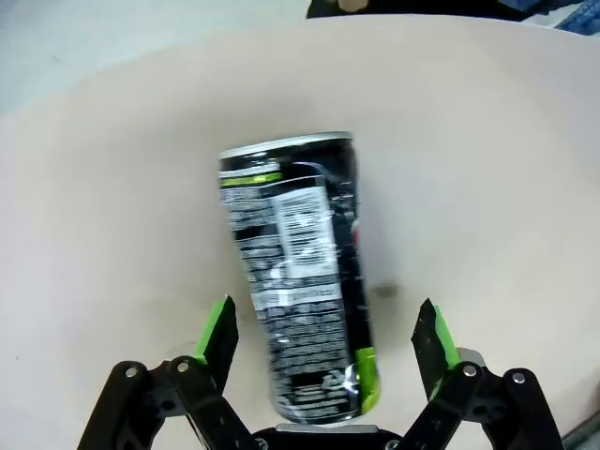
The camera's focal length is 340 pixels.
- Which is further off, the surface at (x=512, y=364) or the surface at (x=312, y=54)?
- The surface at (x=512, y=364).
- What's the depth to the surface at (x=480, y=222)?
- ~163mm.
- Can you tell how far the surface at (x=562, y=148) is from the camera?
- ~160mm.
- Give an estimate of the distance between the surface at (x=312, y=54) and the surface at (x=562, y=148).
- ~158mm.
